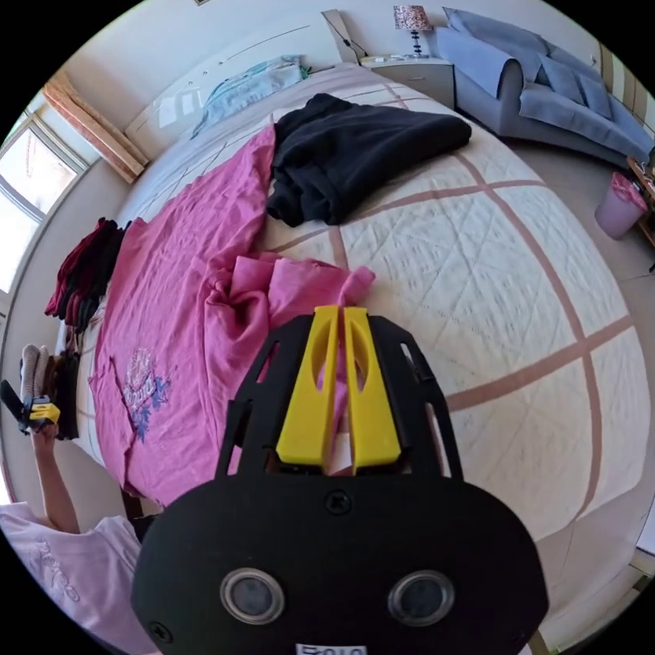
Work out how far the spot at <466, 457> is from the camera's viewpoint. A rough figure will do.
11 centimeters
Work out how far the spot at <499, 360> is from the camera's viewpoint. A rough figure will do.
13 centimeters
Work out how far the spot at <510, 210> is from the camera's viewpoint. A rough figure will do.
16 centimeters
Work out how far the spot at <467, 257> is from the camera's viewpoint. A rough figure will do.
16 centimeters
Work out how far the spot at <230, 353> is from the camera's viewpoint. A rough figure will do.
20 centimeters
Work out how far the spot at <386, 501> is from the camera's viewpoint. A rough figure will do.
4 centimeters
